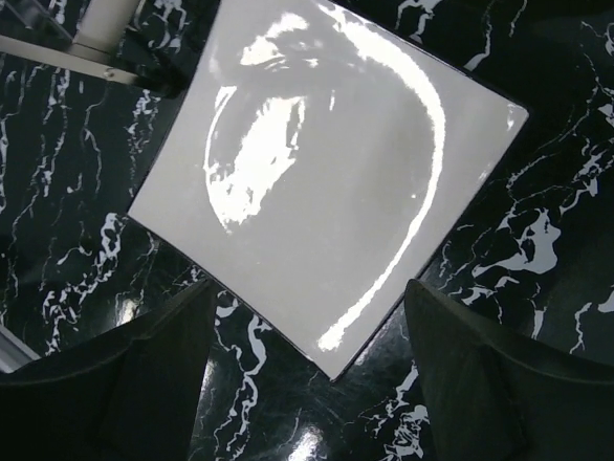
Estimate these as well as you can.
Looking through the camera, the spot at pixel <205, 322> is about 5.3 inches away.
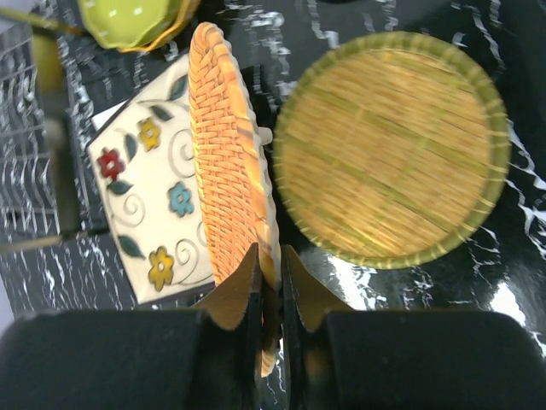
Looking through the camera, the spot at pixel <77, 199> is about 17.5 inches away.
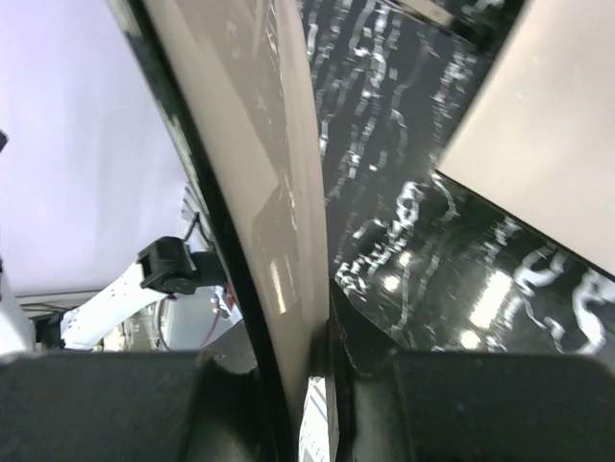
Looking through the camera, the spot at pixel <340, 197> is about 17.4 inches away.
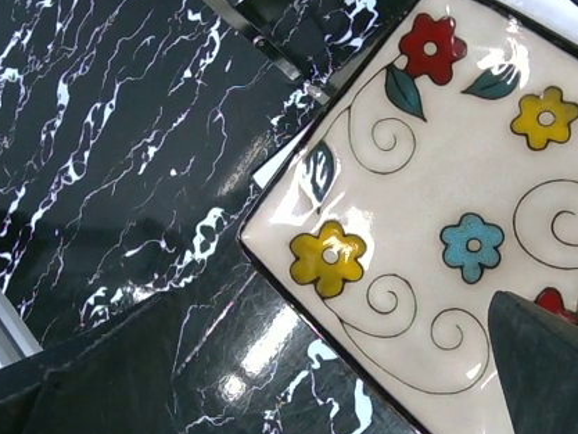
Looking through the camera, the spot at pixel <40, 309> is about 19.4 inches away.
